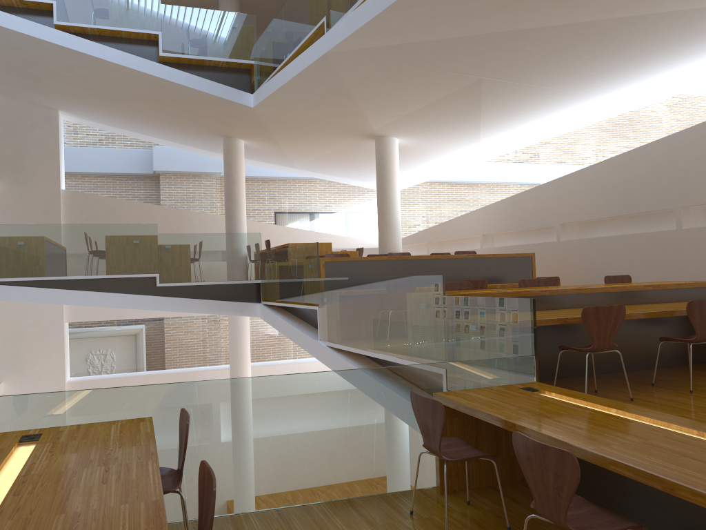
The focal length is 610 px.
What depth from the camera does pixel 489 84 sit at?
788 centimetres

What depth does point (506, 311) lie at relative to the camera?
168 inches

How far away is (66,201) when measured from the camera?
13065 millimetres

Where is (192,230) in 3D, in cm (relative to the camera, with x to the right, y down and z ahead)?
(-367, -78, 1393)

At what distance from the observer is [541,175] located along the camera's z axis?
32.5 ft

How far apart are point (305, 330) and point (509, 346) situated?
170 inches

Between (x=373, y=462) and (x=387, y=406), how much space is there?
35cm

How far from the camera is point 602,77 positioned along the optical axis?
24.6ft

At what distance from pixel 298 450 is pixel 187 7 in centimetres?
830

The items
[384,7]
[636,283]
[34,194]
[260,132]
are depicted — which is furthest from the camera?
[34,194]

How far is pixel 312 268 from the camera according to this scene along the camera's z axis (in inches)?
305

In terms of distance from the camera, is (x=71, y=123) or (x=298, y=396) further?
(x=71, y=123)

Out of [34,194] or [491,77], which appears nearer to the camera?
[491,77]

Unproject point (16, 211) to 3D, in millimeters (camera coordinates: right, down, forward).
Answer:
(-6942, -1104, 12628)

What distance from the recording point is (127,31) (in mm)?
9373

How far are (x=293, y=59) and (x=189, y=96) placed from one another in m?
2.52

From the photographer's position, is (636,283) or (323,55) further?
(323,55)

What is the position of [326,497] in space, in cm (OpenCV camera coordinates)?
(-16, 137, 362)

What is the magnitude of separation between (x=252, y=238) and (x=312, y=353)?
9.52 feet

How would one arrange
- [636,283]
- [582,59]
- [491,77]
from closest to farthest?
[636,283], [582,59], [491,77]

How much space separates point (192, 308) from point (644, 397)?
6.91 metres

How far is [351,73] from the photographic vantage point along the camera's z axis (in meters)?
7.72

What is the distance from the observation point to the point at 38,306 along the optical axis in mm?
12722
